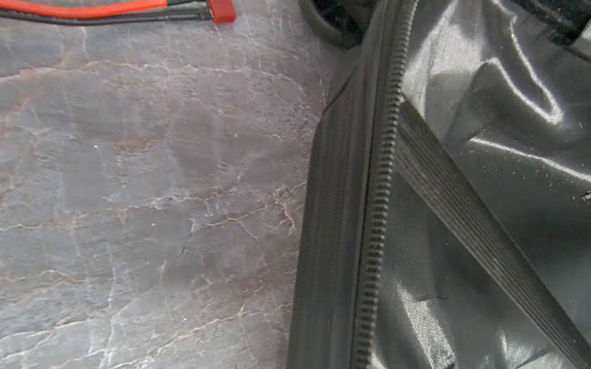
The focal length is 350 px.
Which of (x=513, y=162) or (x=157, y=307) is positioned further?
(x=513, y=162)

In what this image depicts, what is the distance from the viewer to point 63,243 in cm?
15.3

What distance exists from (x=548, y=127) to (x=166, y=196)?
19.6cm

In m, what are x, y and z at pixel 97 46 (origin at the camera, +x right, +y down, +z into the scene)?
(-0.084, -0.054, 0.170)

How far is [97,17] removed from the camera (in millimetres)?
170

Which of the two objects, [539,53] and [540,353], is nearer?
[539,53]

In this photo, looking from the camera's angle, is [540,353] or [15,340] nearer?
[15,340]

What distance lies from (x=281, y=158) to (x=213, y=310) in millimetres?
78

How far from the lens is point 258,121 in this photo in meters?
0.19

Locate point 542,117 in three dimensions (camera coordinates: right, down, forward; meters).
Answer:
(0.127, -0.032, 0.168)

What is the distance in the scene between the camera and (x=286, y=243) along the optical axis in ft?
0.59

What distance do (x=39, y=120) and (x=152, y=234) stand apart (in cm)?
6.0

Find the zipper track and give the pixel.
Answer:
(379, 180)

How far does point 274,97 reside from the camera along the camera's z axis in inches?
7.56

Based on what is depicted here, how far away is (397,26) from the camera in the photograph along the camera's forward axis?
0.09 metres

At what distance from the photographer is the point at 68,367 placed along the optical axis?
0.15 meters

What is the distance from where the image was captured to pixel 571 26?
124 mm

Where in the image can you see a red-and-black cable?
(54, 9)

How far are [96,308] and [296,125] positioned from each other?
0.12m
